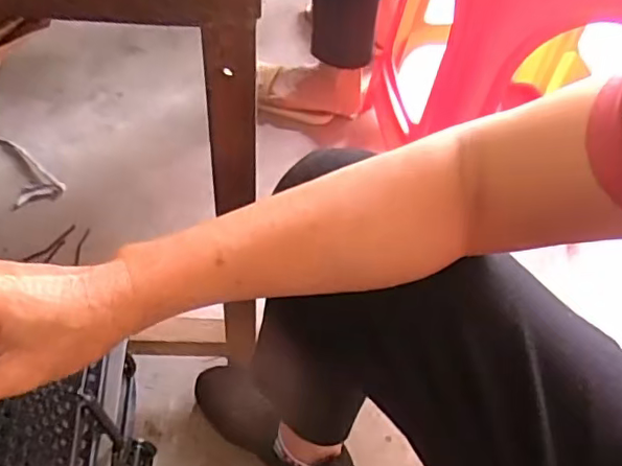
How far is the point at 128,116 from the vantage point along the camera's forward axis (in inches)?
49.01

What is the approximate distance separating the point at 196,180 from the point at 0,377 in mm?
820

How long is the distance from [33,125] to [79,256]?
39.4cm

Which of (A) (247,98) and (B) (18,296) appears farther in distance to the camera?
(A) (247,98)

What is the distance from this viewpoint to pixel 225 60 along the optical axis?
1.492 feet

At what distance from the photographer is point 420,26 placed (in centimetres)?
118.0

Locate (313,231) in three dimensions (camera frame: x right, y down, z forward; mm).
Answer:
(1, 0, 343)

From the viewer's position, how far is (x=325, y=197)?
1.137 ft

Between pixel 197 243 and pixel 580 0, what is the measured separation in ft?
2.06

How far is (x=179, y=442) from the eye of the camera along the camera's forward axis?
30.82 inches

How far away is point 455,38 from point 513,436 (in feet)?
1.82

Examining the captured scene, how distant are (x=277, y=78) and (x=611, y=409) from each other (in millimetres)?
911

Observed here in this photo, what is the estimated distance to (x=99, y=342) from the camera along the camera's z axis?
12.25 inches

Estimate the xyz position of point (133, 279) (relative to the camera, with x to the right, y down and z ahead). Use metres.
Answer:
(-0.095, 0.025, 0.321)

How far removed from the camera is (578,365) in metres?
0.41

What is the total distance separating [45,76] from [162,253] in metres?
0.96

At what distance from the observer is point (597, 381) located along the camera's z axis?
41.4 centimetres

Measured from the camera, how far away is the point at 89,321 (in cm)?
30.7

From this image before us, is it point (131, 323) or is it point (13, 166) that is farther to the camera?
point (13, 166)

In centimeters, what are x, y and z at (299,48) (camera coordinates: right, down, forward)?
(-2.7, -42.2, 143.1)

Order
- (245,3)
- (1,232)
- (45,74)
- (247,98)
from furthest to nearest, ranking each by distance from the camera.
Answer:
1. (45,74)
2. (1,232)
3. (247,98)
4. (245,3)

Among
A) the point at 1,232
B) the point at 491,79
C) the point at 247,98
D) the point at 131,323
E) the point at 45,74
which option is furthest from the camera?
the point at 45,74

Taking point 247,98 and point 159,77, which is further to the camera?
point 159,77
